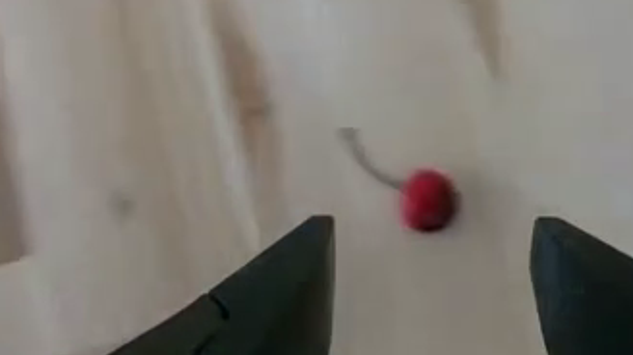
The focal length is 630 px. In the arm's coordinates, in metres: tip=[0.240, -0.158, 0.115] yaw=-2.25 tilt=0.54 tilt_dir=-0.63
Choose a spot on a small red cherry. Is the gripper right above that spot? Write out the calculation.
Small red cherry: at (425, 197)
Where the gripper would land: (428, 256)
Gap right in the image ≈ -0.001 m
Gap up in the image ≈ 0.021 m
Image right, in the arm's axes = (cos(yaw), sin(yaw)) = (cos(-2.25), sin(-2.25)) = (-0.628, -0.778)
Image up, in the arm's axes = (-sin(yaw), cos(yaw)) = (0.778, -0.628)
Move = gap right · image right + gap up · image up = -0.001 · (-0.628, -0.778) + 0.021 · (0.778, -0.628) = (0.017, -0.012) m
Goal = tip + move = (0.240, -0.158) + (0.017, -0.012) = (0.257, -0.170) m
Length of the move = √(0.017² + (-0.012)²) = 0.021 m
Lined up (within 0.02 m)? 0.021 ≥ 0.02, so no
